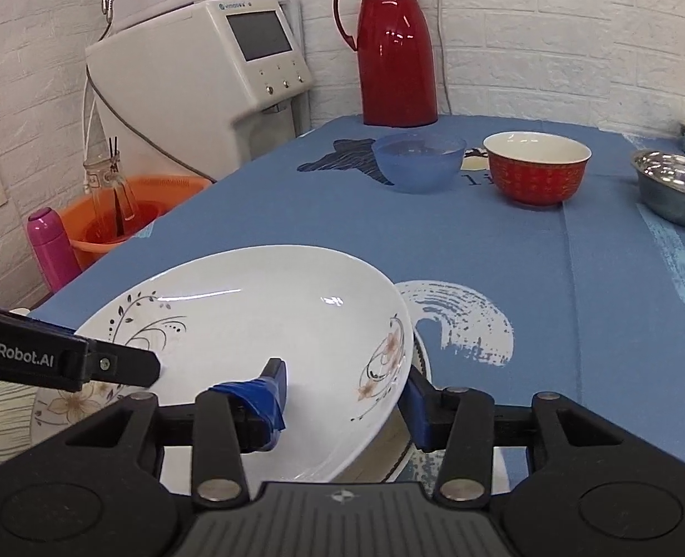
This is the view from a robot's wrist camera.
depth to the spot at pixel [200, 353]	18 cm
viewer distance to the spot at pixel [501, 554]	4 cm
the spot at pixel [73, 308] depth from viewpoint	30 cm
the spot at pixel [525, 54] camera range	62 cm
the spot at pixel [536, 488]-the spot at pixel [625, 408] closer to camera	The spot at pixel [536, 488]
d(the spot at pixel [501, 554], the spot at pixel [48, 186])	105 cm
